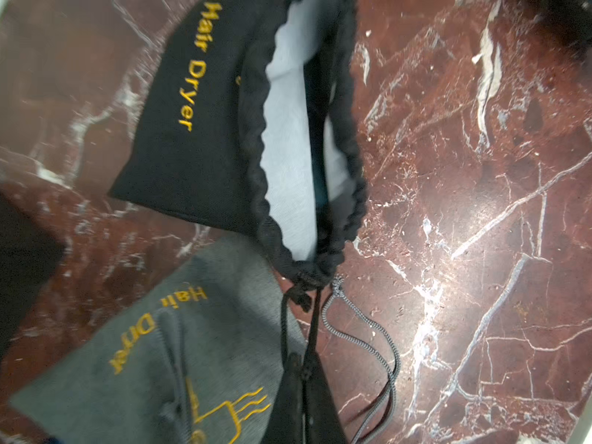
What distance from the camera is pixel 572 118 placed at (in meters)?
0.208

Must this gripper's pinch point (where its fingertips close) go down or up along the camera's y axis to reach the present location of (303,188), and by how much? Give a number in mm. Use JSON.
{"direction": "up", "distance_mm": 67}

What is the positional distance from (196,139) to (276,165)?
86 mm

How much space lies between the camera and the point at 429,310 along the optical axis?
0.217 meters

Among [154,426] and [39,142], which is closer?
[154,426]

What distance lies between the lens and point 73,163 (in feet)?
0.913

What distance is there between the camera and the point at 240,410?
0.159 metres

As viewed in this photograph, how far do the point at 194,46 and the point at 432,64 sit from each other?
0.207 m

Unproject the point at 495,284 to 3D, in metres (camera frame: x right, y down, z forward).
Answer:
(0.173, 0.051, 0.210)

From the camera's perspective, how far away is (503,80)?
0.218m

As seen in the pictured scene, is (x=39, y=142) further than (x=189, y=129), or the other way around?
(x=39, y=142)

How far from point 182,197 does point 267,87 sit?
0.361 ft

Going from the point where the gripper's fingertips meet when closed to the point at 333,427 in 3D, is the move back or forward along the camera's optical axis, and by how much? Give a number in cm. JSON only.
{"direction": "back", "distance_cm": 3.4}

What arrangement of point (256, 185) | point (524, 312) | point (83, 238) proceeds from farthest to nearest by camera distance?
point (83, 238) → point (524, 312) → point (256, 185)

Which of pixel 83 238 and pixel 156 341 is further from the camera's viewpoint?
pixel 83 238

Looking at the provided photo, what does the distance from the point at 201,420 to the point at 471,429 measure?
0.723ft

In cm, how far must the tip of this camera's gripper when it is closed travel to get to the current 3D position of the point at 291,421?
3.2

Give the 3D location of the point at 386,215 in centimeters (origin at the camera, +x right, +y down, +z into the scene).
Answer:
(8.3, -0.6, 22.7)

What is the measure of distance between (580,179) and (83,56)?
0.506 metres

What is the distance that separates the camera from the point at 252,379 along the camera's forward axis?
168 mm

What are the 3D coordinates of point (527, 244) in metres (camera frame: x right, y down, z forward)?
(0.200, 0.018, 0.208)

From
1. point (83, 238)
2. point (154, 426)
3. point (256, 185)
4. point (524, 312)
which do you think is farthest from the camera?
point (83, 238)

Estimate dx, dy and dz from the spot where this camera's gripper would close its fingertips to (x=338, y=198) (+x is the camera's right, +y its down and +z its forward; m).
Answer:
(0.020, -0.062, 0.039)

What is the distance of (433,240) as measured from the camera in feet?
0.721

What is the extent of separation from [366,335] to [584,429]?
183 mm

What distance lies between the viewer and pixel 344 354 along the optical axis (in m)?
0.226

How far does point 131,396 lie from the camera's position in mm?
177
